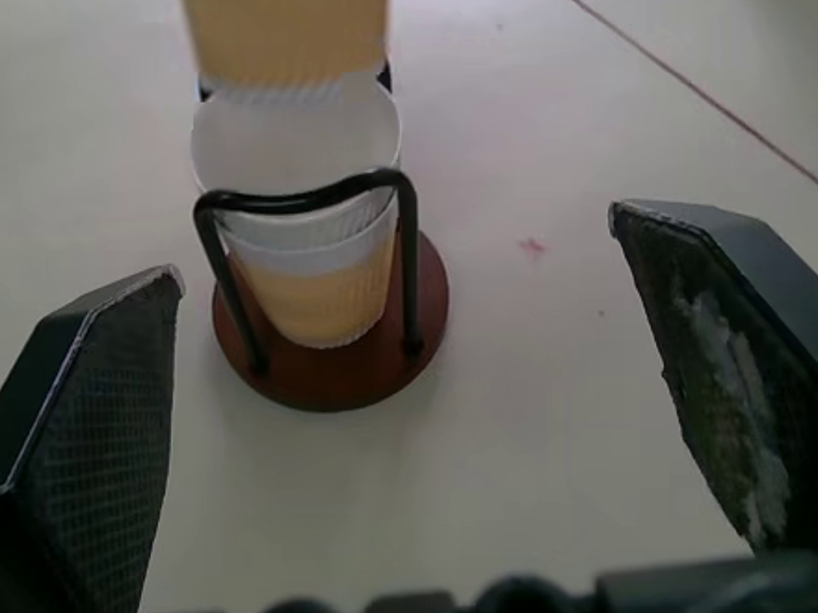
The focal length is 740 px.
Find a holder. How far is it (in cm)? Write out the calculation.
Pixel: (348, 378)
Endpoints: (214, 313), (444, 268)
Apparent size = sqrt((444 - 214)**2 + (313 - 268)**2) = 234 px
Real size ~ 10.0 cm
Distance from the camera = focal length * real size / apparent size = 740 * 10.0 / 234 = 31.6 cm
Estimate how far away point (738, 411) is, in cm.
7.1
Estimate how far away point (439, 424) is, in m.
0.284
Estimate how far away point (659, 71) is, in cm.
41.3
